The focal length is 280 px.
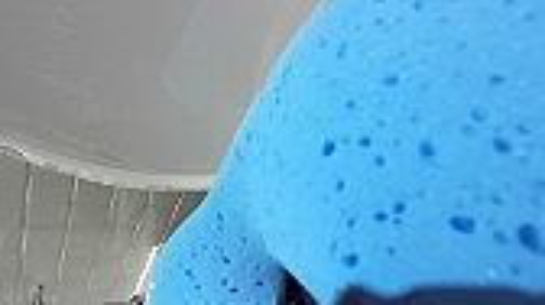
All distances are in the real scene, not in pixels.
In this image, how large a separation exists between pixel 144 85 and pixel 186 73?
0.134 ft

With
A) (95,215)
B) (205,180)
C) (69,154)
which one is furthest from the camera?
(95,215)

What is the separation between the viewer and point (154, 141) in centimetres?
29.3

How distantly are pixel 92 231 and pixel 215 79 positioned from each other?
0.66 metres

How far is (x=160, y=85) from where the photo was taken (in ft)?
0.88

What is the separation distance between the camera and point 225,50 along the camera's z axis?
277 millimetres

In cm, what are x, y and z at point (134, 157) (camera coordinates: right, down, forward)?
(-13.6, 0.2, 29.5)

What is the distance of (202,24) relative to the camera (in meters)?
0.26

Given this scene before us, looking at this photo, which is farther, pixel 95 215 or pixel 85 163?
pixel 95 215

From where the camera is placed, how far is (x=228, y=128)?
1.042 ft

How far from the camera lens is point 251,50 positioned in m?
0.28

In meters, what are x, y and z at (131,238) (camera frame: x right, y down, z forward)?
(-0.375, 0.234, 0.793)

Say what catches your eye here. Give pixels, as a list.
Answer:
- sponge (390, 147)

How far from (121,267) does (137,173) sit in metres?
0.71

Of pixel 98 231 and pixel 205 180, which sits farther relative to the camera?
pixel 98 231

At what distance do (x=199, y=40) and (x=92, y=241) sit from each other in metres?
0.71

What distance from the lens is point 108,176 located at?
279 mm

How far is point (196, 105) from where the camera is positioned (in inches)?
11.56
